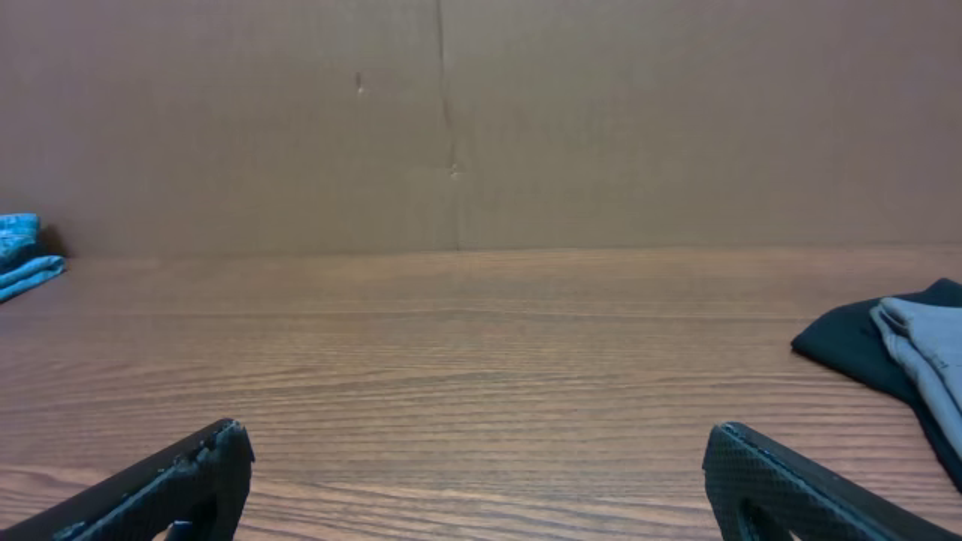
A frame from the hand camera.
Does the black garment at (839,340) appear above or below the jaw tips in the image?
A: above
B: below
A
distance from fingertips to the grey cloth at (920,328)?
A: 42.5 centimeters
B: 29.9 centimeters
A
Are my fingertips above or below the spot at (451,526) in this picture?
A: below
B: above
B
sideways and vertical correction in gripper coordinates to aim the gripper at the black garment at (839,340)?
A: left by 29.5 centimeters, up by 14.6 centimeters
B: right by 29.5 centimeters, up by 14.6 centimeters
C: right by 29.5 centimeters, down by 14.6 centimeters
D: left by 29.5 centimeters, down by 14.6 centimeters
C
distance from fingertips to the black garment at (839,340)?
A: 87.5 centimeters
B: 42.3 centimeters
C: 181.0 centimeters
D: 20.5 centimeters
B
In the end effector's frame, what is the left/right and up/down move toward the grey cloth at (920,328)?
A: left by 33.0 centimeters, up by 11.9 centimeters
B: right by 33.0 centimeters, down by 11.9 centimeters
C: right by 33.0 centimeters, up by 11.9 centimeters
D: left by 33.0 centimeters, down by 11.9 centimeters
B
